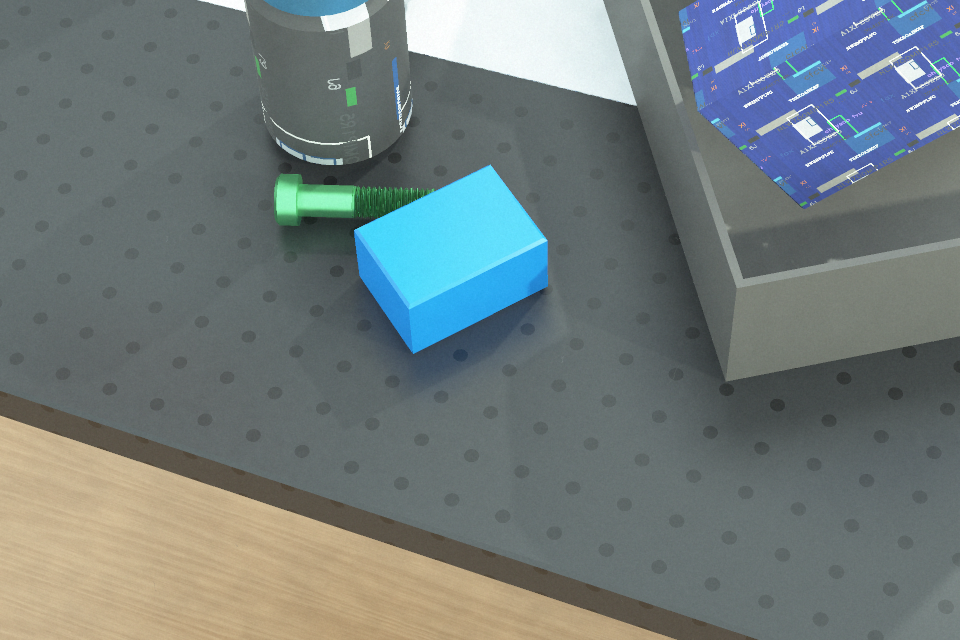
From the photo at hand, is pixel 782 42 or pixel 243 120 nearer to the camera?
pixel 782 42

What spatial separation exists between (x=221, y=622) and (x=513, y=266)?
2.837 feet

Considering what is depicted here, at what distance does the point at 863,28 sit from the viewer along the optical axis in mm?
930

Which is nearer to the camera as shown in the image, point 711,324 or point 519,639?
point 711,324

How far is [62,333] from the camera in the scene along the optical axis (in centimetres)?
105.1

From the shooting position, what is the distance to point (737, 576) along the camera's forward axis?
0.970 meters

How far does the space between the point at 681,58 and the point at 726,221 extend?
10.3cm

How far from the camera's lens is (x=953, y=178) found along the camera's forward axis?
1.082m

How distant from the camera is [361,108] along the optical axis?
3.489 feet

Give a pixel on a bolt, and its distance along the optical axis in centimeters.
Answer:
[335, 200], 106.6 centimeters

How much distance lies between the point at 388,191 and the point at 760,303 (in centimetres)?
19.9

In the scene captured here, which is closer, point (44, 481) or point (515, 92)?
point (515, 92)

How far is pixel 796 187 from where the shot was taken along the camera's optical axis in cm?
100.6

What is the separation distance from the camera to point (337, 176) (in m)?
1.098

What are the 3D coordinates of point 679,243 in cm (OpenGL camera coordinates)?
(9.5, 3.6, -107.0)

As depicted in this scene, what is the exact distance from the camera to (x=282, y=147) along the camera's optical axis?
3.610 ft

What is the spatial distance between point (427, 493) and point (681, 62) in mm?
274

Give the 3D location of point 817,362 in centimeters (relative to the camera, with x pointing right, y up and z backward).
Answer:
(15.5, -1.9, -102.8)
